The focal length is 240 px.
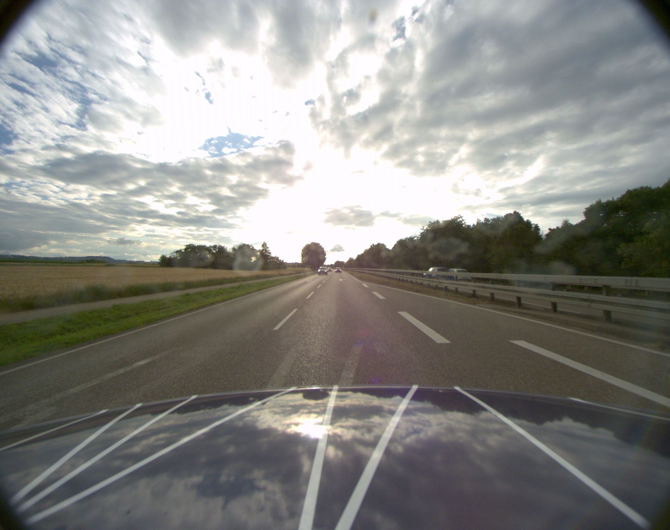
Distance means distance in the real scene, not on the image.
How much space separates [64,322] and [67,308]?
426 centimetres

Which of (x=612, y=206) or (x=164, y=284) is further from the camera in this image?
(x=612, y=206)

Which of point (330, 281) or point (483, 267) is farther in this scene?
point (483, 267)

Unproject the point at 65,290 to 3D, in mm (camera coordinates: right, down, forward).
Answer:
(-15483, 1321, 13468)

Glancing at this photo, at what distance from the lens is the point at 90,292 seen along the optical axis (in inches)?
548

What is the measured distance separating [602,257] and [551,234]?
9.64m

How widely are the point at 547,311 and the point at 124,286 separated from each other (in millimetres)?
24469

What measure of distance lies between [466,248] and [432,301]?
120ft

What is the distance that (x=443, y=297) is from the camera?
37.4ft

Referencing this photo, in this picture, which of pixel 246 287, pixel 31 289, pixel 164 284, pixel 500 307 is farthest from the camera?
pixel 246 287

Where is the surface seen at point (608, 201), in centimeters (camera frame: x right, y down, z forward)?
(3526, -851, 3043)

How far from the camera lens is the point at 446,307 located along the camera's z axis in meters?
9.12

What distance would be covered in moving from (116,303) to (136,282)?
22.3ft

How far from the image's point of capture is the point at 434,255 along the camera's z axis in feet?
128

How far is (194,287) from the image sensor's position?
77.2ft

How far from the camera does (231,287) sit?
2394 cm

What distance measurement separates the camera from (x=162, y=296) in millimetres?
17431

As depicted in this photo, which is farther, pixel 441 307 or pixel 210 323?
pixel 441 307

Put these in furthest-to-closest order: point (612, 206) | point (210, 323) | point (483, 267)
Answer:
1. point (483, 267)
2. point (612, 206)
3. point (210, 323)

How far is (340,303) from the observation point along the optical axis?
34.6 feet

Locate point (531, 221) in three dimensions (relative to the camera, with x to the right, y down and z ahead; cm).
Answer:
(3953, -921, 4765)

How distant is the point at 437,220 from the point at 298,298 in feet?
120

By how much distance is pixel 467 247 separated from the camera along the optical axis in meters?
37.4
